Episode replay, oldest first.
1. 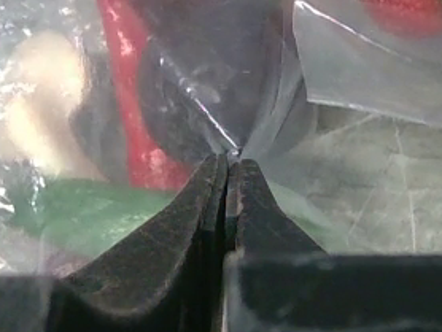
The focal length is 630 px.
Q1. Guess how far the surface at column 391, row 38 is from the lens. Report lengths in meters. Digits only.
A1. 0.169

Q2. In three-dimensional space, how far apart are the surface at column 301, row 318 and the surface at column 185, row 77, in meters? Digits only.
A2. 0.188

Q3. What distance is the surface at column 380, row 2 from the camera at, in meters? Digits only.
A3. 0.169

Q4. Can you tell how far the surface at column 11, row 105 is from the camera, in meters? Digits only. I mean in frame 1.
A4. 0.238

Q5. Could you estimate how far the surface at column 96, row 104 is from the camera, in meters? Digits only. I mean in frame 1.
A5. 0.235

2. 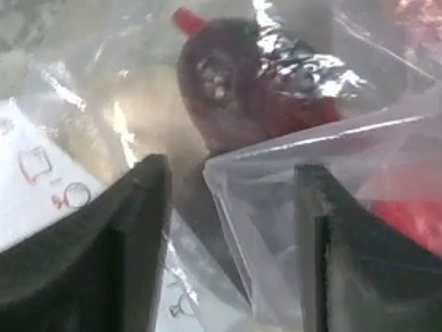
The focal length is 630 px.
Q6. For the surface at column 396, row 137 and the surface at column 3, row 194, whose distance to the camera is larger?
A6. surface at column 3, row 194

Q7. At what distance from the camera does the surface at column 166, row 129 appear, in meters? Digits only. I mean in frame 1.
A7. 0.223

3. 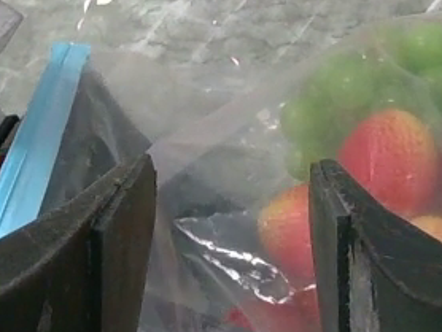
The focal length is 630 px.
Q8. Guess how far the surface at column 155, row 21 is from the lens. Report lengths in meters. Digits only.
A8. 0.325

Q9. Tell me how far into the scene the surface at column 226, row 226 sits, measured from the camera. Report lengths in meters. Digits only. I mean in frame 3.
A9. 0.290

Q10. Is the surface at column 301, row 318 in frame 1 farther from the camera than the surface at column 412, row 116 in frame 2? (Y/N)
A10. N

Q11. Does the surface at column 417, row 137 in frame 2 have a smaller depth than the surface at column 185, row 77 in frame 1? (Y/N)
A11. Y

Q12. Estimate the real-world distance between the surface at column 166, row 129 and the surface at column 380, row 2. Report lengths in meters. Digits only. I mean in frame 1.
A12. 0.090

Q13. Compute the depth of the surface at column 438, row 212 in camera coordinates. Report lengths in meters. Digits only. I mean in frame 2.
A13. 0.196

